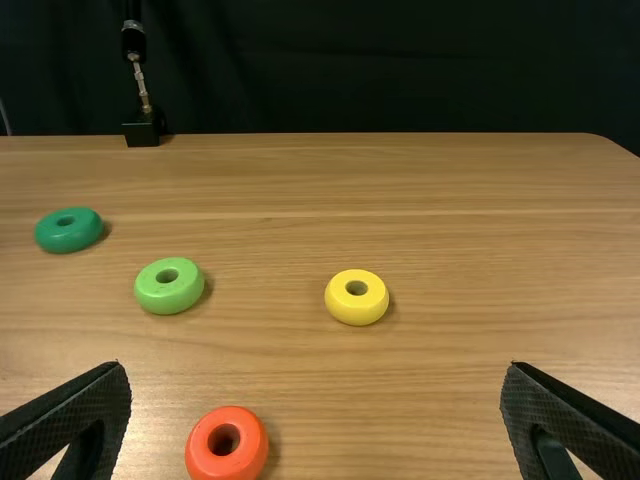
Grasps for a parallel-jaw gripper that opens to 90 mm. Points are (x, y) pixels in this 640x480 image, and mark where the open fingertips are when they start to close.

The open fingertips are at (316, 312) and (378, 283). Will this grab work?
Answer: Yes

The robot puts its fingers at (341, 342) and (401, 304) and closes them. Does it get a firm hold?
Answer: No

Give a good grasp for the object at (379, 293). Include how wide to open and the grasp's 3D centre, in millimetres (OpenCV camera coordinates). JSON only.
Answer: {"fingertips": [[312, 299], [400, 309]], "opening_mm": 69, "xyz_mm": [33, 49, 304]}

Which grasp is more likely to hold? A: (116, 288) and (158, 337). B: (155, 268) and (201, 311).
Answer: B

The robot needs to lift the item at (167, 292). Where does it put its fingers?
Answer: [[123, 306], [216, 278]]

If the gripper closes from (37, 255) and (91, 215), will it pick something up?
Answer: Yes

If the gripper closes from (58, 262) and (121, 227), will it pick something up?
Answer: No

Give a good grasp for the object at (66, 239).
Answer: [[26, 250], [114, 221]]

